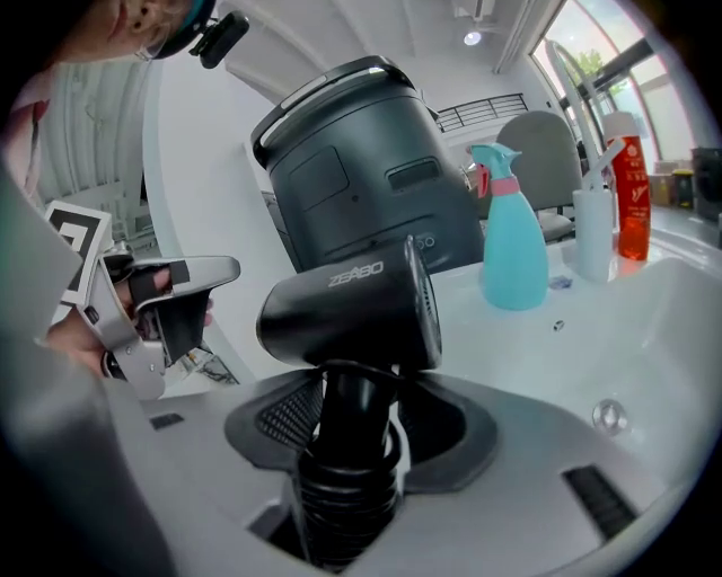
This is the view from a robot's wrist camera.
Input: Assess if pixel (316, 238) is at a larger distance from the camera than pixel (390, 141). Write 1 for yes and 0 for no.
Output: 1
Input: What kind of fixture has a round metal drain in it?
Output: A white sink or tub
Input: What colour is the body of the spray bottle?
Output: The body of the spray bottle is light blue.
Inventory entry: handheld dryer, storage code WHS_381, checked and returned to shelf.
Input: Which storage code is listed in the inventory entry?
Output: WHS_381
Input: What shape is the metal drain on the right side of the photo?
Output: Round
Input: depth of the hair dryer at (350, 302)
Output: 0.084 m.
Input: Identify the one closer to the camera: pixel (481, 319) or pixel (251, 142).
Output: Pixel (481, 319).
